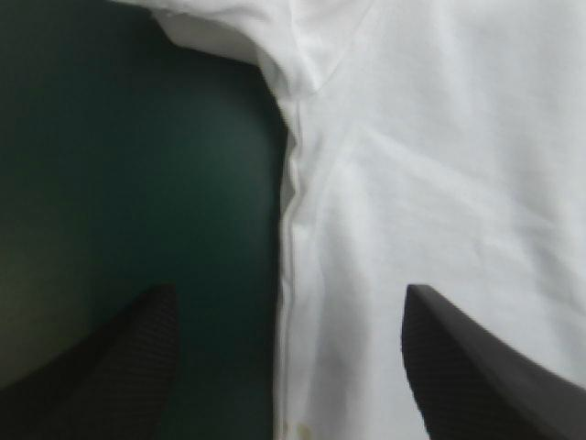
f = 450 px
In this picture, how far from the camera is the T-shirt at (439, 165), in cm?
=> It's 15.8 cm away.
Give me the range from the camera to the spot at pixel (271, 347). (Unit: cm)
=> Close to 14.5 cm.
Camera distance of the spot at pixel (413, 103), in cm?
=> 15.8 cm, roughly.
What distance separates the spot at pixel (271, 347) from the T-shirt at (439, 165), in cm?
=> Looks like 8.4 cm.
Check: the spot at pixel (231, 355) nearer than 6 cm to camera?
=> no
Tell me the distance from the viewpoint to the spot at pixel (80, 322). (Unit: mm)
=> Around 136 mm.
